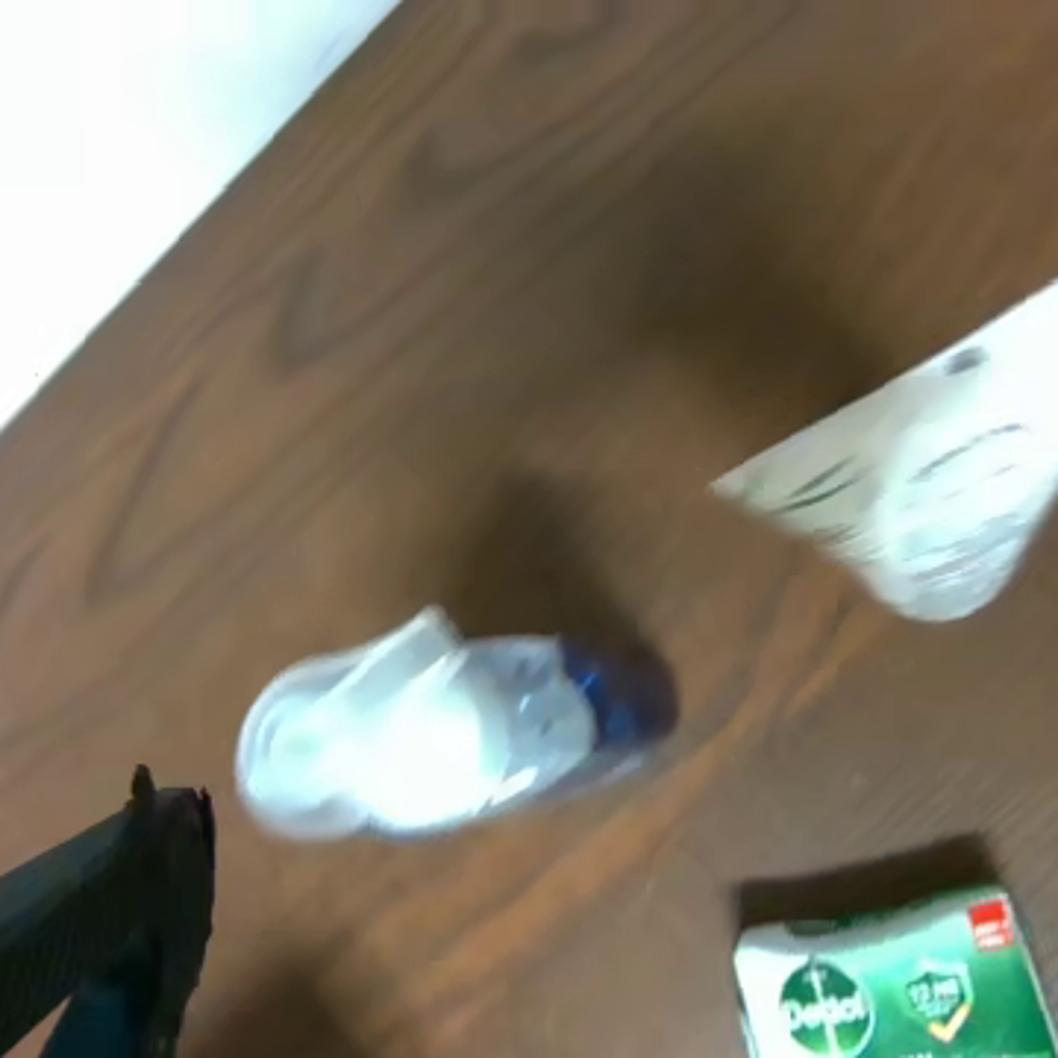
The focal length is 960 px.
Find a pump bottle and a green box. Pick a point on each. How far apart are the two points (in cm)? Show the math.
Pump bottle: pixel (445, 733), depth ≈ 21.2 cm
Green box: pixel (883, 985), depth ≈ 27.9 cm
Gap across the image ≈ 14.6 cm
Depth gap = 27.9 − 21.2 = 6.7 cm
Total distance = √(gap across the image² + depth gap²) = √(14.6² + 6.7²) = 16.1 cm
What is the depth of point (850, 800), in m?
0.321
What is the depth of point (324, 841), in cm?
37.0
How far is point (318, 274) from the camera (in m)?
0.420
